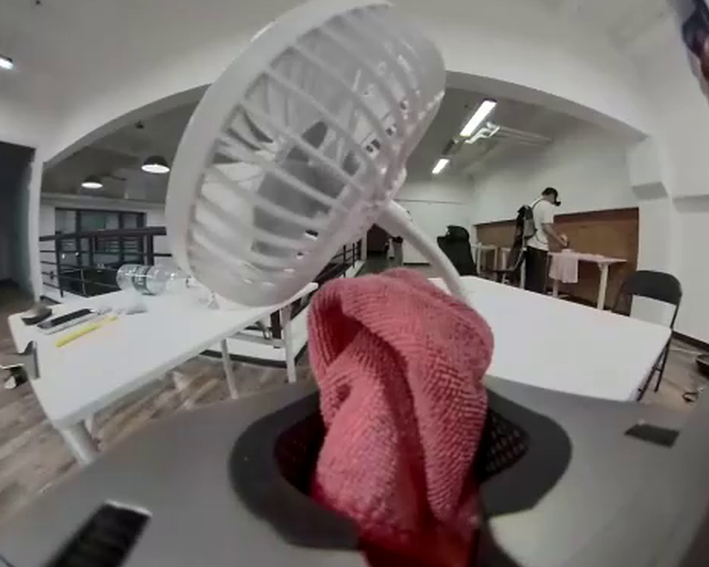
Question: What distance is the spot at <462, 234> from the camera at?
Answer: 2.0m.

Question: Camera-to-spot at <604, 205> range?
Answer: 1.8m.

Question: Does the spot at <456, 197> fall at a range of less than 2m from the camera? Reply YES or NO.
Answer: NO.

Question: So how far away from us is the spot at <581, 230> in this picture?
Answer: 2.3m.

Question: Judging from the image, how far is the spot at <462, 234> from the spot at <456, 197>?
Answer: 3.6m.

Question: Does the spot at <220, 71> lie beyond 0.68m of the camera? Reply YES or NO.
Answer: YES.

